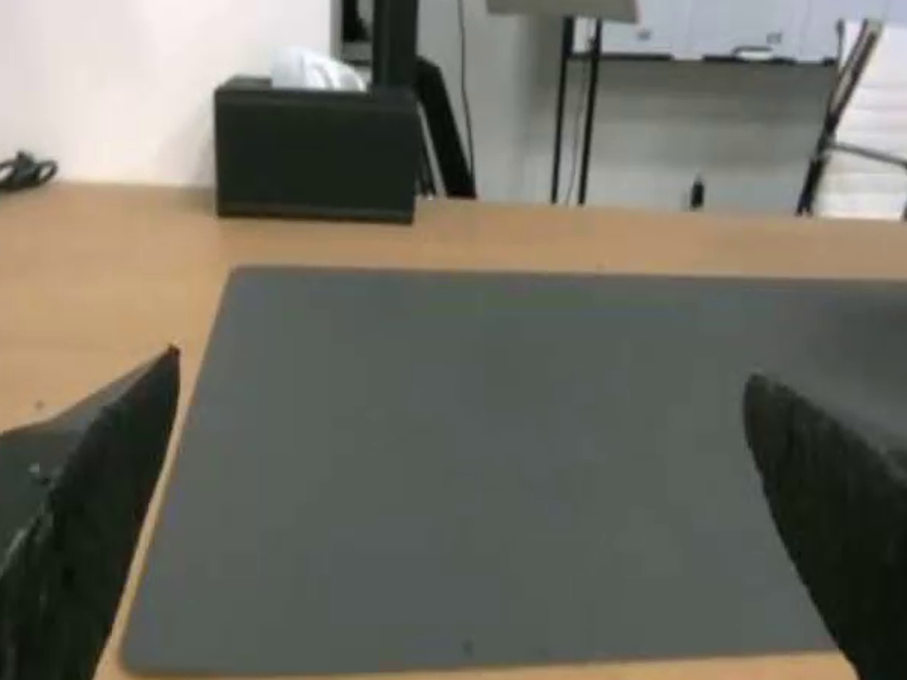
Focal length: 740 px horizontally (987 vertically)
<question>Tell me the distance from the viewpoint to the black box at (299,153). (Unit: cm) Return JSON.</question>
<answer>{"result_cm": 72.3}</answer>
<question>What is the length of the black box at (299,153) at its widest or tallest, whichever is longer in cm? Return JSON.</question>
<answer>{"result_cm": 19.8}</answer>
